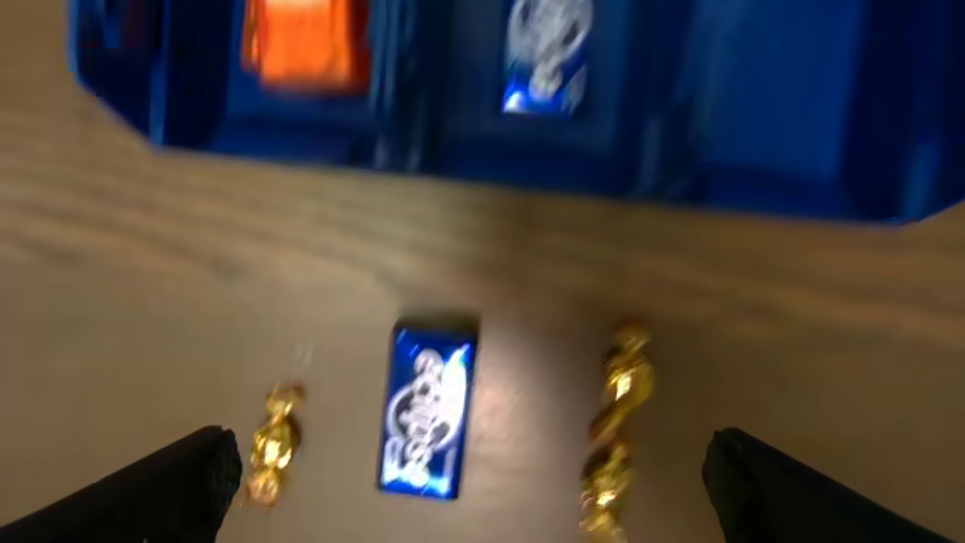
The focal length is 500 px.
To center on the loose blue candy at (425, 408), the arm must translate left.
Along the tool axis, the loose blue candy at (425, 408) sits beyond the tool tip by 92 mm.
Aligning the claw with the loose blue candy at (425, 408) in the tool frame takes 26 mm to the left and 82 mm down.
